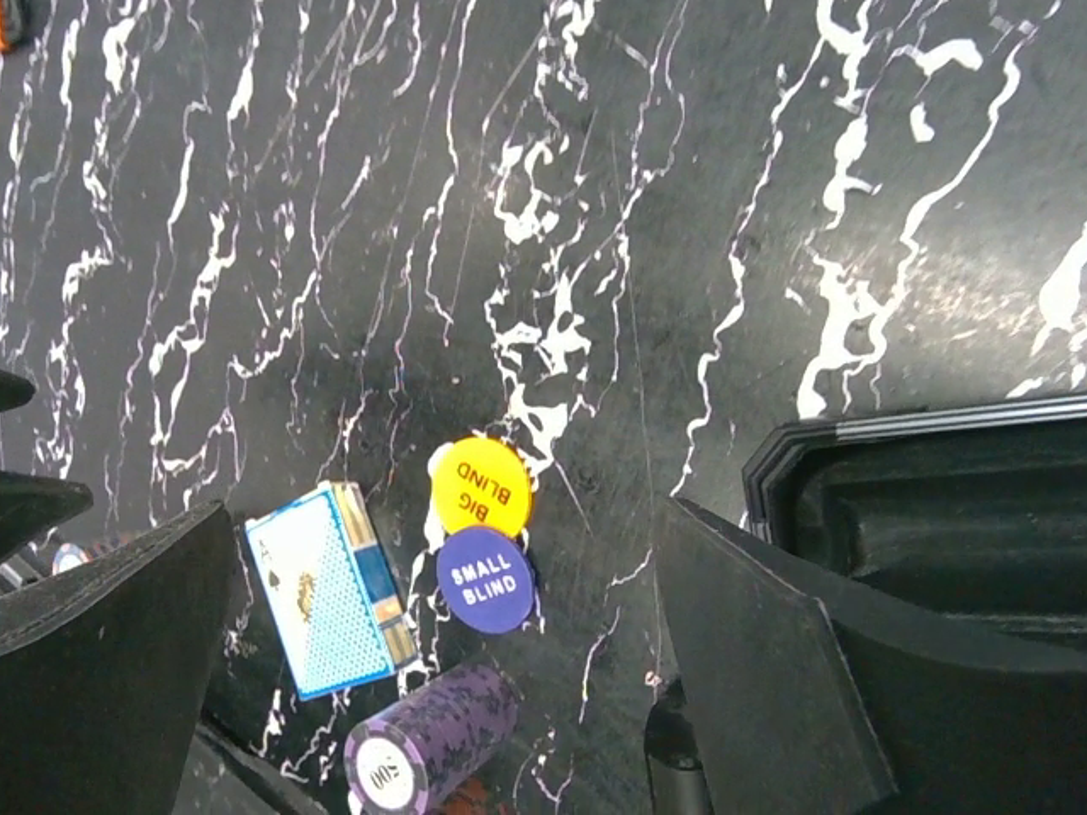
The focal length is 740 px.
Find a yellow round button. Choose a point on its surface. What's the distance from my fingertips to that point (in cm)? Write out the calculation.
Where the fingertips would meet: at (415, 502), depth: about 14.9 cm
Yellow round button: at (481, 476), depth: about 31.9 cm
Forward = object depth - fingertip depth = 31.9 - 14.9 = 17.0 cm
Right of the fingertips: about 1.9 cm
Down from the fingertips: about 0.9 cm
Total distance = sqrt(forward^2 + right^2 + down^2) = sqrt(17.0^2 + 1.9^2 + 0.9^2) = 17.1 cm
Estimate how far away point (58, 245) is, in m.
0.50
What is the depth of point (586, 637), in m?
0.30
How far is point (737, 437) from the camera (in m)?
0.26
